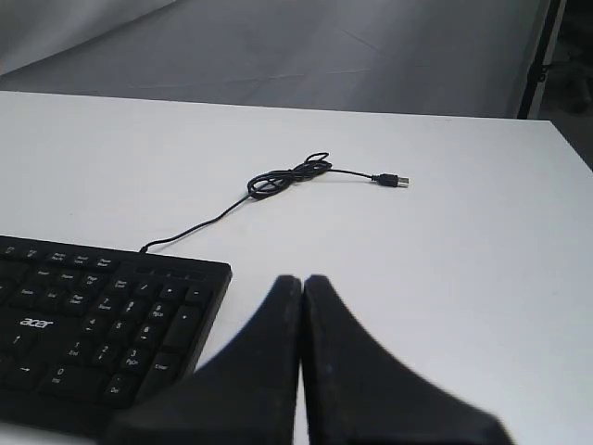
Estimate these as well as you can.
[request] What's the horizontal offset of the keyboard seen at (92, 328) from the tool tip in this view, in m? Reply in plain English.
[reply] Best guess: 0.124 meters to the left.
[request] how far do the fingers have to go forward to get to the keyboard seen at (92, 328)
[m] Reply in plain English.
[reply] 0.138 meters.
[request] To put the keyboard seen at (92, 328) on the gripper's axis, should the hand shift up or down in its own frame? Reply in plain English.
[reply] Shift down.
